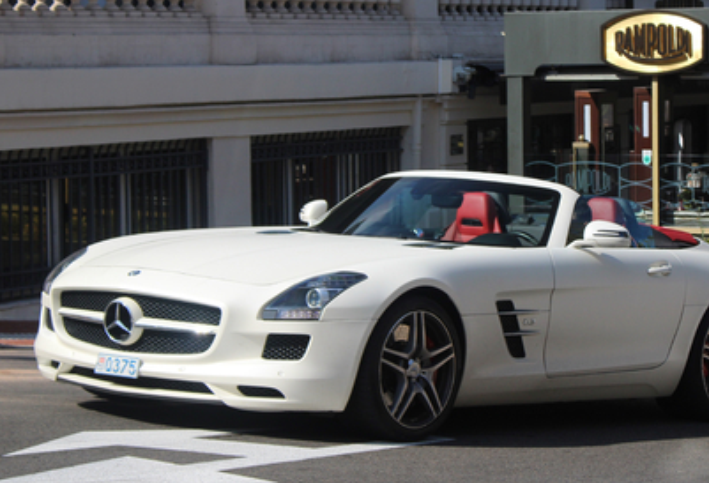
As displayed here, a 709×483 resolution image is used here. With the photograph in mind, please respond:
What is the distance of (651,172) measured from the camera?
1758cm

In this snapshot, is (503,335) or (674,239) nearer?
(503,335)

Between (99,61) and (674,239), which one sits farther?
(99,61)

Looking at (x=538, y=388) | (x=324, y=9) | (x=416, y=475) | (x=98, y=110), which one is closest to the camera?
(x=416, y=475)

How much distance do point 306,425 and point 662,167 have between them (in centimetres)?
1009

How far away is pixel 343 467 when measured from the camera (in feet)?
23.6

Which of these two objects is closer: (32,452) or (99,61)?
(32,452)

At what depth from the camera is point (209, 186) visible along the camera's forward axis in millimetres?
16466

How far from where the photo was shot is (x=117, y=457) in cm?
718

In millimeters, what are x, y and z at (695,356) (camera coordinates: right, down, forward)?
(2062, 695, 9264)

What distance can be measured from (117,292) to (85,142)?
7228 mm

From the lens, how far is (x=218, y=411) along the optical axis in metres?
8.69

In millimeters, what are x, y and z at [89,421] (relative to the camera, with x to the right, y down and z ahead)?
(-1373, 934, 8062)

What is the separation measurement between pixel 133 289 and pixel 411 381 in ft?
4.80

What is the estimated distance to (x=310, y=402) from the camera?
24.4ft

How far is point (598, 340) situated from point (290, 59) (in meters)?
9.19

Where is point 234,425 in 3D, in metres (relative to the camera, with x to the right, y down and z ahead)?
(-0.64, 0.97, 8.22)

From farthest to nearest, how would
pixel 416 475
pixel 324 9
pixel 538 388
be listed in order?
pixel 324 9 > pixel 538 388 > pixel 416 475

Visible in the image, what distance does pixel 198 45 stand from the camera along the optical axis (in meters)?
16.1

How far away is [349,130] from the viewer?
1845cm

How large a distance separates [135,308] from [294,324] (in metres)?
0.86

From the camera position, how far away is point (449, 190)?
9.19m

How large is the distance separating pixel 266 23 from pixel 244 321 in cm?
993
